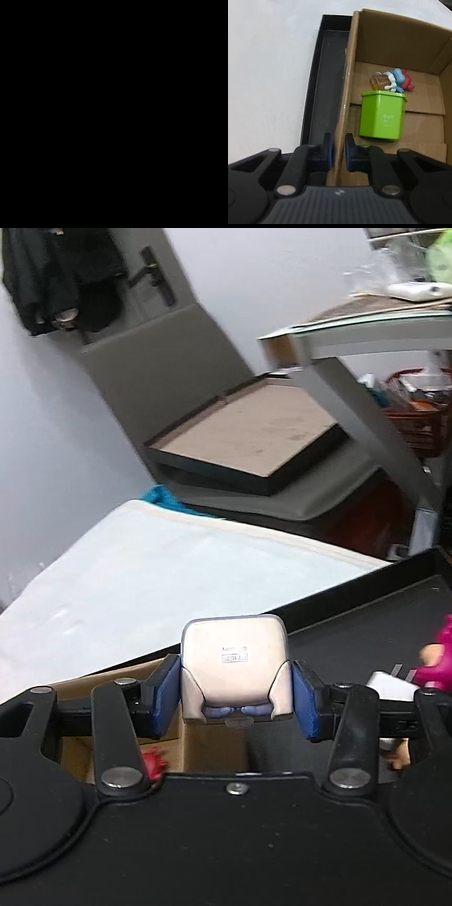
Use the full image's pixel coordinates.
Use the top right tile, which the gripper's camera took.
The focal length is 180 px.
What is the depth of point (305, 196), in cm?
5.6
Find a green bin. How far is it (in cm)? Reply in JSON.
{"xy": [381, 116], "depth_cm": 16.9}
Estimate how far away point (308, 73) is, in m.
0.253
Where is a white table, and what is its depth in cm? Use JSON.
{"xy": [232, 54], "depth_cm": 26.8}
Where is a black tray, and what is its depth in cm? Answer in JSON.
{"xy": [317, 83], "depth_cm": 24.1}
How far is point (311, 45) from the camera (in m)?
0.276
